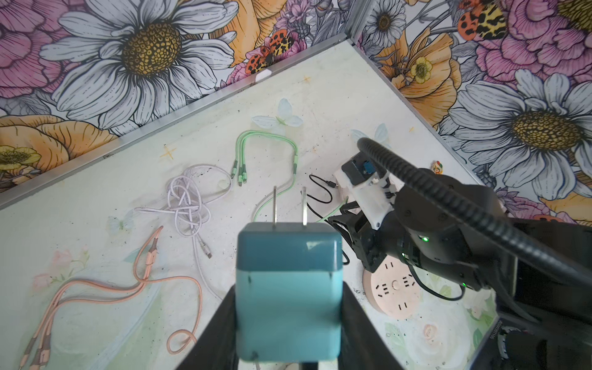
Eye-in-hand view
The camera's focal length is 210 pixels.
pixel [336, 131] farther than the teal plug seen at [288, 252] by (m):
0.439
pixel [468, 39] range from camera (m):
0.471
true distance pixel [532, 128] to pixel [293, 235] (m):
0.672
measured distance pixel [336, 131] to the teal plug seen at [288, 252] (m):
0.474
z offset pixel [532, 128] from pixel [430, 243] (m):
0.281
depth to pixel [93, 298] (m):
0.335
